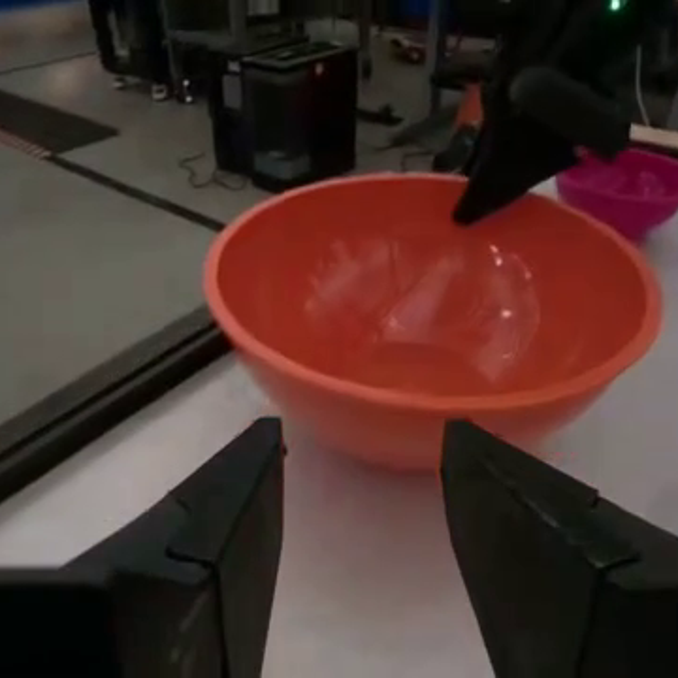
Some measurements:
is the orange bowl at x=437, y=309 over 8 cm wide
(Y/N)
Y
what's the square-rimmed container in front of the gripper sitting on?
It's round-rimmed, on a white surface.
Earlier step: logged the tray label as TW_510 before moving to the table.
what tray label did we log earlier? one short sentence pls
The tray label logged was TW_510.
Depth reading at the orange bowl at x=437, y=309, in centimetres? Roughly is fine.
39 cm
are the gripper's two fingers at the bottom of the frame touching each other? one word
No
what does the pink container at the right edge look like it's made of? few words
Plastic, by the look of it
